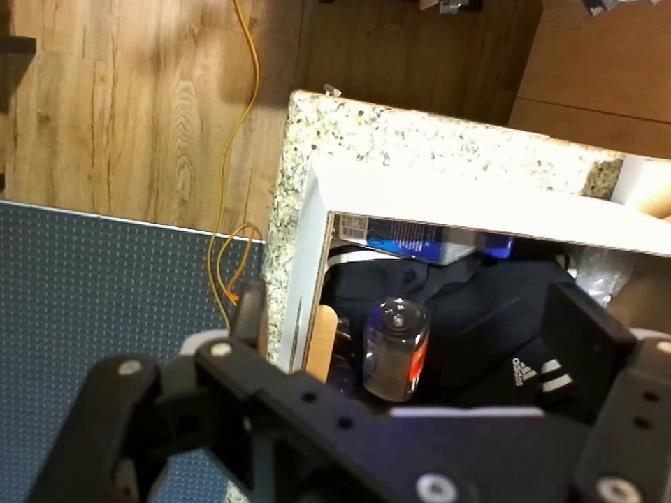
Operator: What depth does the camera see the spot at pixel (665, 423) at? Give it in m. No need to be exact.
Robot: The spot at pixel (665, 423) sits about 0.09 metres away.
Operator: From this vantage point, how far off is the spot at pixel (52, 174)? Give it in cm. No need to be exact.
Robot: 147 centimetres, roughly.
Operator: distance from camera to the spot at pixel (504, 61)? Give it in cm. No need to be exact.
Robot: It's 148 centimetres away.
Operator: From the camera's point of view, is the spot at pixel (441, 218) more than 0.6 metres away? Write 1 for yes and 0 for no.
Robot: 0
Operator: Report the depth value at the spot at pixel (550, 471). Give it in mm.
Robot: I'd estimate 85 millimetres.
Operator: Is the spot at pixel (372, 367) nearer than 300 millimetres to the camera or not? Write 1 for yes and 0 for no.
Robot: 0
